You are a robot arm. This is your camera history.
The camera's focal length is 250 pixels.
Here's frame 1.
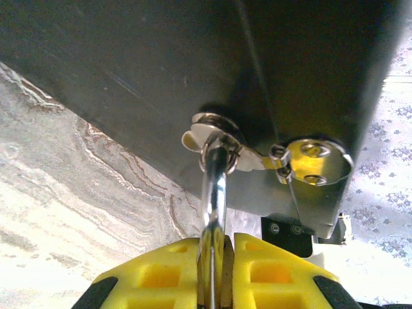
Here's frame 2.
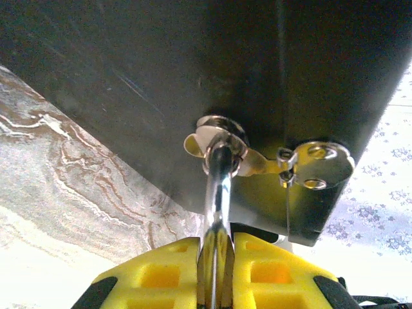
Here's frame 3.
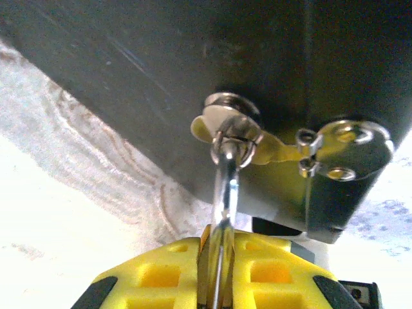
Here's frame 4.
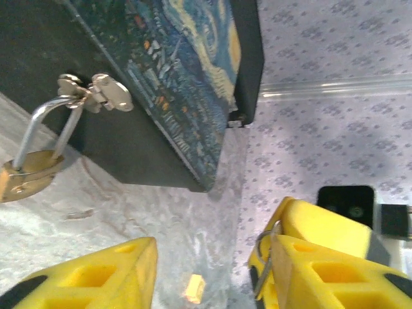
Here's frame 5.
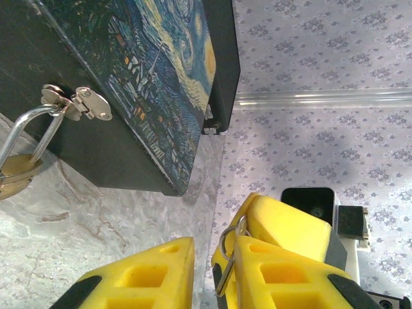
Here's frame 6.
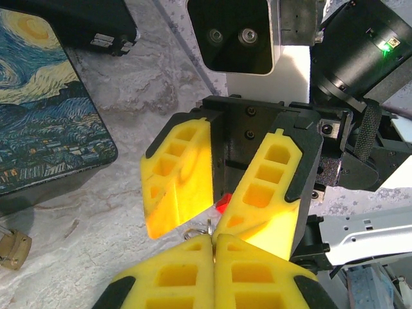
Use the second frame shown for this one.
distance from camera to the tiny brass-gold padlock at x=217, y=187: 6.5 cm
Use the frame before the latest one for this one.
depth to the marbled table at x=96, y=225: 23.7 cm
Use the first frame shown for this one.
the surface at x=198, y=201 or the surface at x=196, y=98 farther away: the surface at x=198, y=201
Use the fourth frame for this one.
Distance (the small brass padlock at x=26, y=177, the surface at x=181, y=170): 8.7 cm
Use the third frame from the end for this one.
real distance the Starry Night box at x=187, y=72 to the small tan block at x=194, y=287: 32.5 cm
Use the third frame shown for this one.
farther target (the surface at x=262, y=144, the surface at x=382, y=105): the surface at x=262, y=144
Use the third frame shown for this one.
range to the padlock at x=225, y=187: 6.1 cm
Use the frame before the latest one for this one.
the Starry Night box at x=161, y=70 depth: 16.9 cm
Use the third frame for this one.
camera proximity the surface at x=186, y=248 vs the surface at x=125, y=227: the surface at x=186, y=248
